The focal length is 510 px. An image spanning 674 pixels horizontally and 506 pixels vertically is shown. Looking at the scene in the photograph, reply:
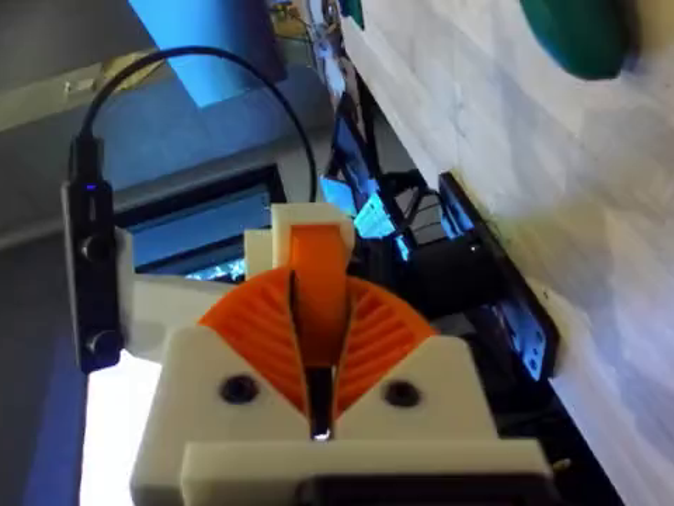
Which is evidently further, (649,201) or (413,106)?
(413,106)

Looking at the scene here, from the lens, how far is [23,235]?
3891 millimetres

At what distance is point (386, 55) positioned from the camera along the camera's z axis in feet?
2.028

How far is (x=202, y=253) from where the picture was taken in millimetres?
3756

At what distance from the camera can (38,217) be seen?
384.8 centimetres

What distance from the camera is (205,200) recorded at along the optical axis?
3.916 metres

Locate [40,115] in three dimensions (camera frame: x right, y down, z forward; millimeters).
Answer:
(-1956, -903, 3277)

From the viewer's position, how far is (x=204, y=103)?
1.833 meters

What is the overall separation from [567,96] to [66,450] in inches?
136.21

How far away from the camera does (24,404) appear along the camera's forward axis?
3.172 m

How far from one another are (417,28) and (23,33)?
18.233ft

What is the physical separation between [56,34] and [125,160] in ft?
6.293

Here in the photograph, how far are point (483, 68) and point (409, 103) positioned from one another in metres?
0.231

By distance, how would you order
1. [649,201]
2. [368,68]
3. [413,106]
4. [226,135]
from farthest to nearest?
[226,135]
[368,68]
[413,106]
[649,201]

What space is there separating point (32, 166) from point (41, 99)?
0.472 metres

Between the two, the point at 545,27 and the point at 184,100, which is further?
the point at 184,100

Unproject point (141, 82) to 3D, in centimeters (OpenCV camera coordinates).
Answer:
(-126.4, -110.2, 323.9)

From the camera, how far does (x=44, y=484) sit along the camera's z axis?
2891 mm

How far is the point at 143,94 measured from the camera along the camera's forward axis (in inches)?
129.92

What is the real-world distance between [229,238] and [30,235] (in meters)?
1.602

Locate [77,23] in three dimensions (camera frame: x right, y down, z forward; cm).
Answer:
(-240.5, -213.5, 462.2)

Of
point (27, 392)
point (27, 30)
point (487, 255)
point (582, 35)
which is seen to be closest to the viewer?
point (582, 35)
